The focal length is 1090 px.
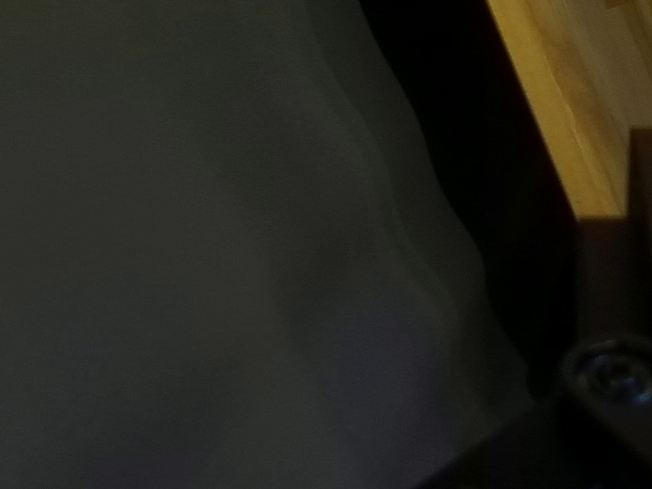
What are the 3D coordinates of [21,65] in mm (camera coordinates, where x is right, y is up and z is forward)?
(-113, 69, 443)

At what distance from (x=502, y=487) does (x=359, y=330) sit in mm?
458

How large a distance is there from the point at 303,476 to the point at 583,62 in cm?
22.2

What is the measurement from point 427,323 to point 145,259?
19.3 cm

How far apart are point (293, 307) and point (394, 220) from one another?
10.8 cm

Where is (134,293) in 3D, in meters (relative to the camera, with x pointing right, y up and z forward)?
(-0.073, -0.019, 0.454)

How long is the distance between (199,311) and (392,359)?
0.426ft

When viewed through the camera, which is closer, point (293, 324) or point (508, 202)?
point (293, 324)

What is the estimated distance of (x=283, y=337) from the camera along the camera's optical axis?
51.1 centimetres

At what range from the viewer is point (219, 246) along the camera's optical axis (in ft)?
1.63

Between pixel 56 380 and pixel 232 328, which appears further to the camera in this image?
pixel 232 328

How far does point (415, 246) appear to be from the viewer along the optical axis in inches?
24.28

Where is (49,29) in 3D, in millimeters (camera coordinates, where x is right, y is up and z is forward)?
(-107, 87, 459)

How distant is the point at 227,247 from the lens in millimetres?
500

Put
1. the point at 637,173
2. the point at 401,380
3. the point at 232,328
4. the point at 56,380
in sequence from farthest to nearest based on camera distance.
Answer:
the point at 401,380, the point at 232,328, the point at 56,380, the point at 637,173

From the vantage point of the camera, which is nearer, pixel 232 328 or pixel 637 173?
pixel 637 173

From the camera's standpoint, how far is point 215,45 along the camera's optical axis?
20.94 inches

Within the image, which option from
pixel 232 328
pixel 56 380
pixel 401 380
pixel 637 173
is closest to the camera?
pixel 637 173

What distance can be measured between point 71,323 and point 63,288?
13 mm

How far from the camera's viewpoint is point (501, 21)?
0.48 m

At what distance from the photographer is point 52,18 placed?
46.2cm

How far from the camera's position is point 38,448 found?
403mm

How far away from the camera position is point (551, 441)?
0.336 feet
